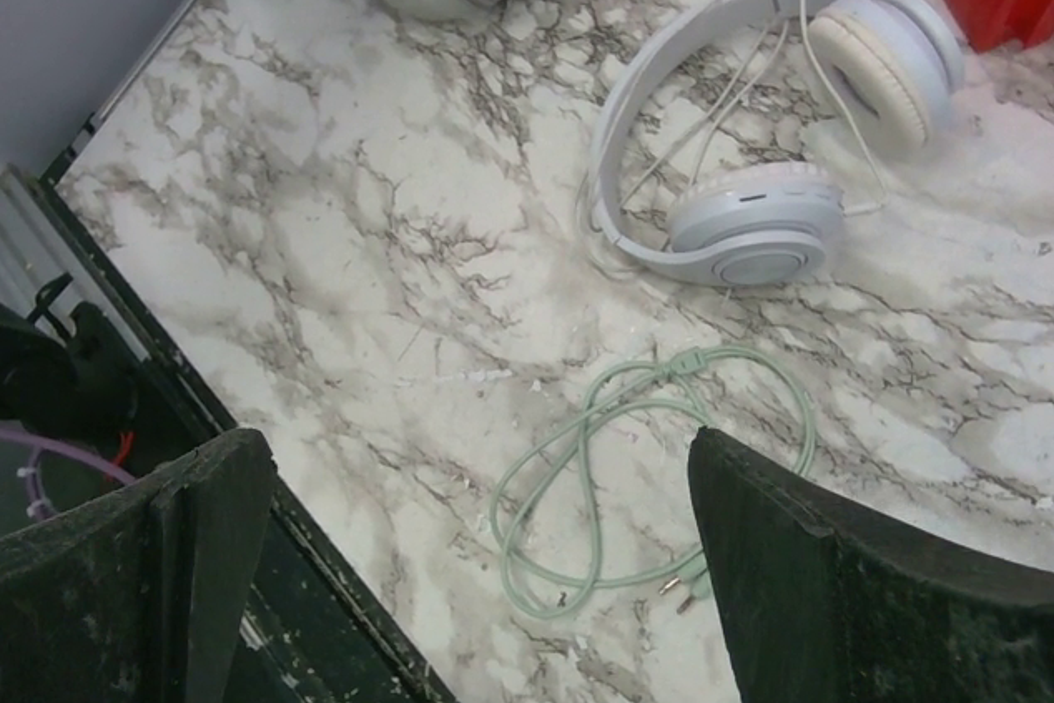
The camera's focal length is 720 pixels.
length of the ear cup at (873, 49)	86 mm
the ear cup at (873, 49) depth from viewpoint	355 mm
